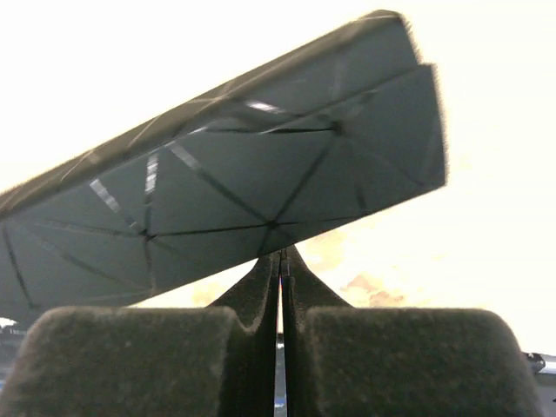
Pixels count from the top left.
- If I'm looking through this camera, how far away is the point at column 350, row 44?
- The point at column 350, row 44 sits about 8 cm away.
- Which of these two is further from the camera: the point at column 414, row 370, the point at column 24, row 321?
- the point at column 24, row 321
- Quick one: depth of the point at column 157, row 106?
- Close to 12 cm.
